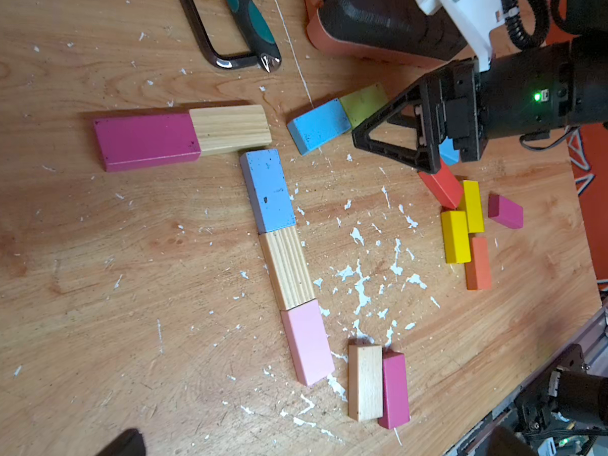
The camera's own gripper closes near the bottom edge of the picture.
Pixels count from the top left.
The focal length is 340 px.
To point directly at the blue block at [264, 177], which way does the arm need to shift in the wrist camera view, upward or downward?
Up from the camera's view.
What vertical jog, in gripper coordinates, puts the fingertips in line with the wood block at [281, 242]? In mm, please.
Move the gripper 27 mm down.
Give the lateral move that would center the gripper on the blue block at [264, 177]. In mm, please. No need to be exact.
Just about 40 mm to the left.
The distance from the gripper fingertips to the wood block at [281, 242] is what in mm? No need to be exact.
187 mm in a straight line.
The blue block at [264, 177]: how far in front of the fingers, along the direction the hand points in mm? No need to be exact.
202 mm more.
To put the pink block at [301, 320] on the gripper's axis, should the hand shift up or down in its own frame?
Move down.
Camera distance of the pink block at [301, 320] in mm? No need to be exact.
Its depth is about 274 mm.
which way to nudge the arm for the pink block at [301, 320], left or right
The pink block at [301, 320]? left.
